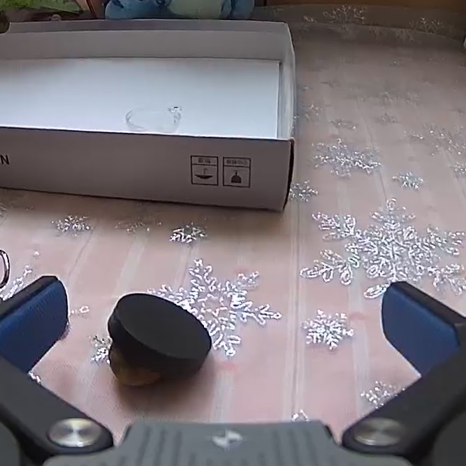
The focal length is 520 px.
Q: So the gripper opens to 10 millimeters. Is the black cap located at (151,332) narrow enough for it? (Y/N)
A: N
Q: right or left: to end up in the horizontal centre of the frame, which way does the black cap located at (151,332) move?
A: right
